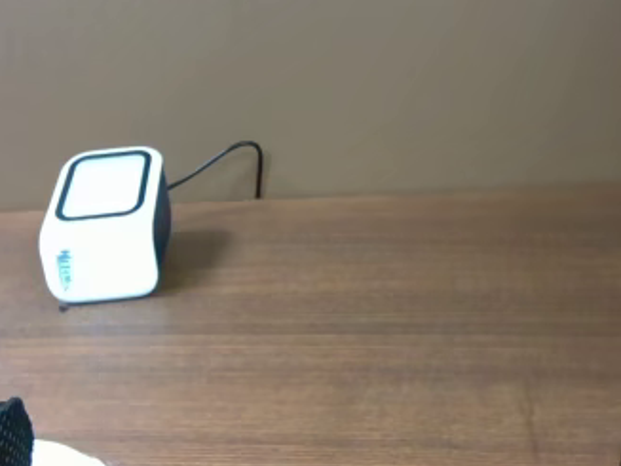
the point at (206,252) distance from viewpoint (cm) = 55.3
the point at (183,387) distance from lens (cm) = 39.6
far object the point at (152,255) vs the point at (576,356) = point at (152,255)
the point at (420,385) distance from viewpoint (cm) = 37.5
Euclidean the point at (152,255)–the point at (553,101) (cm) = 38.6
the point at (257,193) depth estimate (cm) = 64.3
